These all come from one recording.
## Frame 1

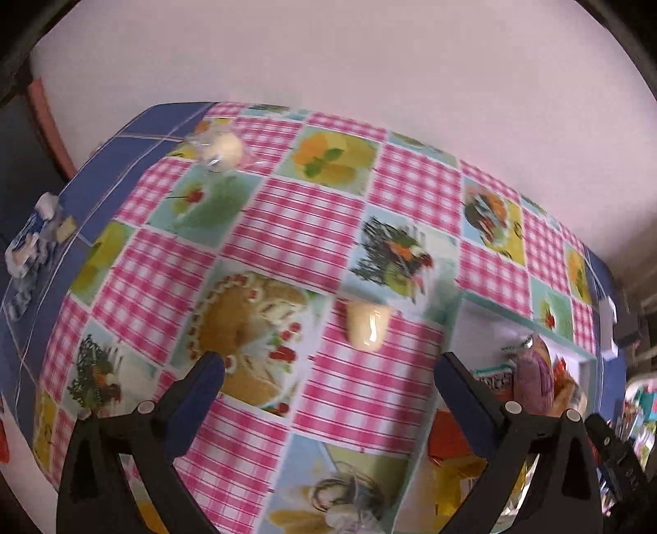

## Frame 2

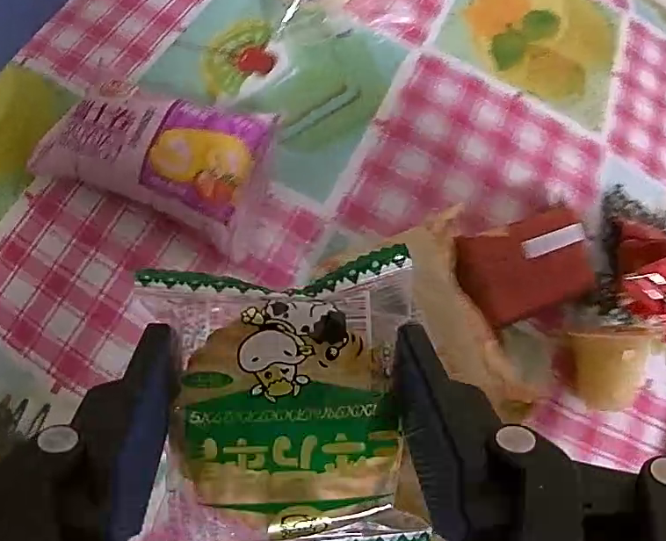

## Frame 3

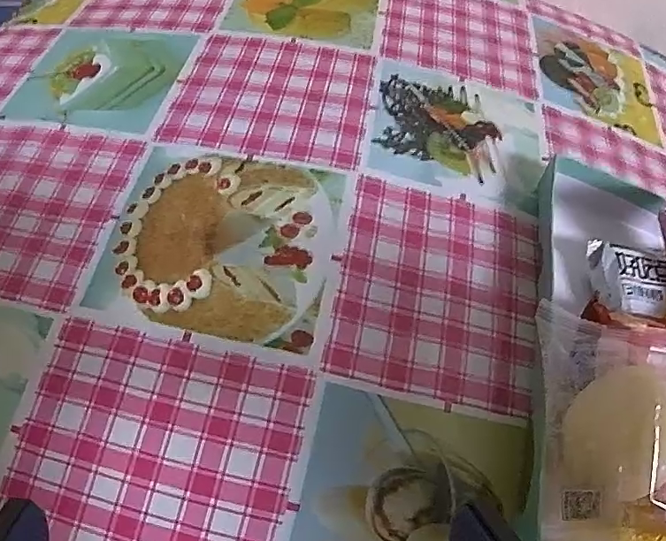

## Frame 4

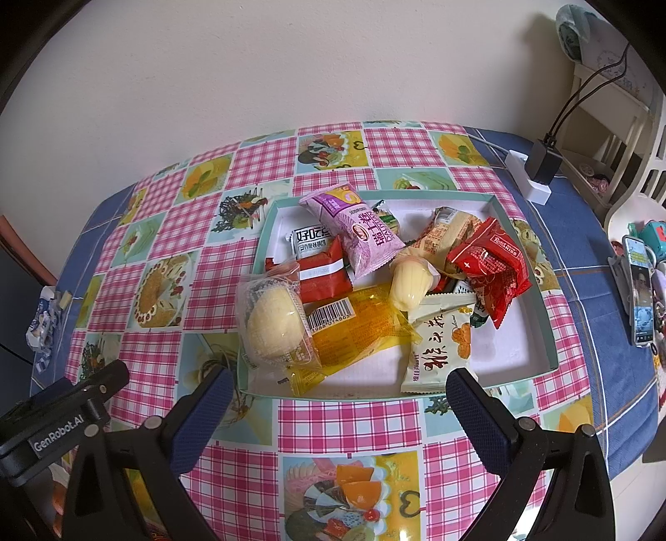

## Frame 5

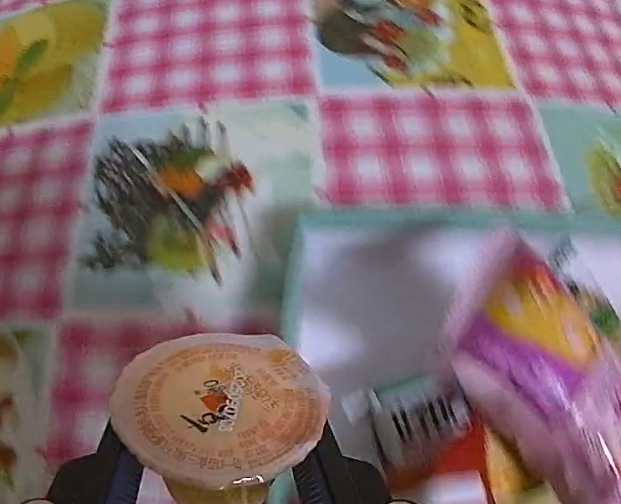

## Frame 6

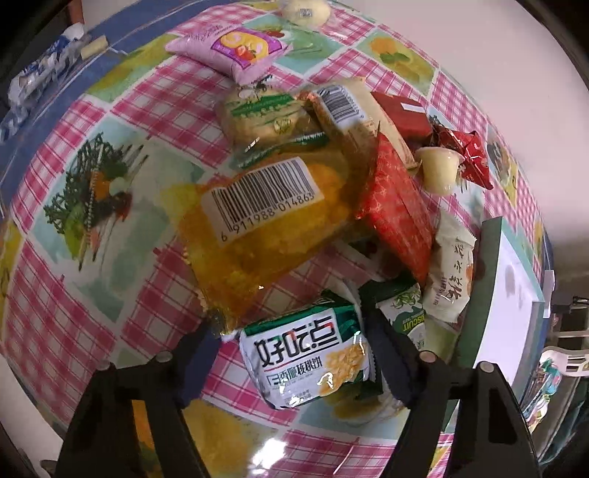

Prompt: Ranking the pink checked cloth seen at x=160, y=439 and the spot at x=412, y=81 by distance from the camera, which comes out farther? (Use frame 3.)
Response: The spot at x=412, y=81

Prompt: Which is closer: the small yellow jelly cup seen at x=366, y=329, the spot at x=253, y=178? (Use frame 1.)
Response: The small yellow jelly cup seen at x=366, y=329

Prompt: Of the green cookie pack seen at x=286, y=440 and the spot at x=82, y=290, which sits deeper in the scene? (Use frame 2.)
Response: The spot at x=82, y=290

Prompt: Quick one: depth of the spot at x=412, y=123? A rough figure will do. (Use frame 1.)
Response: 32 cm

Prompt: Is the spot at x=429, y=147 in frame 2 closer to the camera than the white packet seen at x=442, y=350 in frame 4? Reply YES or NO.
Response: NO

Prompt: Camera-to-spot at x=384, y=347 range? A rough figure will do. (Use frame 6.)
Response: 9 cm

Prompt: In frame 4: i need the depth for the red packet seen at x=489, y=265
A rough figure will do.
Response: 18 cm

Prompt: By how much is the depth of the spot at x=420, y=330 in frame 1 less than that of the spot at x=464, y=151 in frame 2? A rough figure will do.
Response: 4 cm

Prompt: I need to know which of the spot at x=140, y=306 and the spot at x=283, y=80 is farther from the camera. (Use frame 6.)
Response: The spot at x=283, y=80

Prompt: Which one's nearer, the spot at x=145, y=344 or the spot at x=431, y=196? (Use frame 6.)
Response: The spot at x=145, y=344

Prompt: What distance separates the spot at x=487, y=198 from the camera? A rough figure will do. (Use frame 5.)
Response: 24 cm

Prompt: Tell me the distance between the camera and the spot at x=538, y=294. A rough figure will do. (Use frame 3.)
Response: 28 cm

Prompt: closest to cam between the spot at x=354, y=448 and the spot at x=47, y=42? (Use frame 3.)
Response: The spot at x=354, y=448

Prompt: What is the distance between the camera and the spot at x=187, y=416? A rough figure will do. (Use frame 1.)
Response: 7 cm

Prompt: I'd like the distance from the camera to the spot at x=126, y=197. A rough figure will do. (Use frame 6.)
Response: 11 cm

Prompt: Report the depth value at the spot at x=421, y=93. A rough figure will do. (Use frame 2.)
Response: 28 cm

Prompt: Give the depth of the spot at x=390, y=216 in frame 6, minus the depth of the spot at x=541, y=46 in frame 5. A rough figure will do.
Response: -19 cm

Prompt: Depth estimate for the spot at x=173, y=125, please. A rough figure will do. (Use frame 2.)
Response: 20 cm

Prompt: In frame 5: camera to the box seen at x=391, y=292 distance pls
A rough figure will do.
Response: 22 cm

